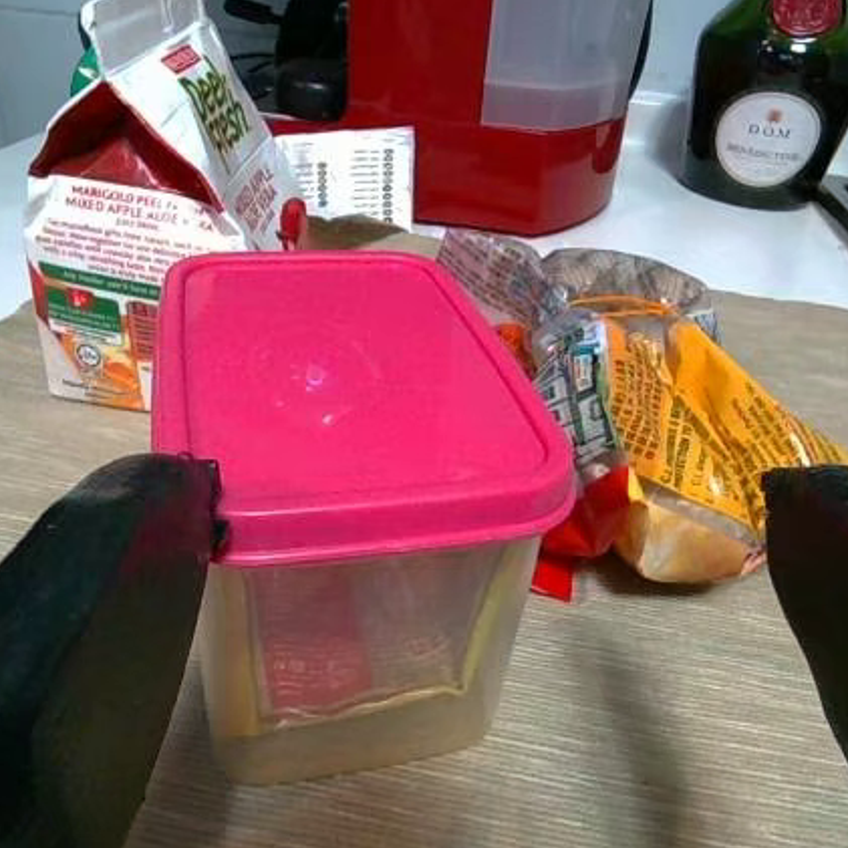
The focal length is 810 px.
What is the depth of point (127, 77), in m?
0.191
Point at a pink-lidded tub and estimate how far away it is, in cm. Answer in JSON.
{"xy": [397, 472], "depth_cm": 11.9}
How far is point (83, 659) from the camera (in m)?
0.061
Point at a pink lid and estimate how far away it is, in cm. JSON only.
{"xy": [369, 421], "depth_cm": 13.0}
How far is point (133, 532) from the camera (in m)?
0.071
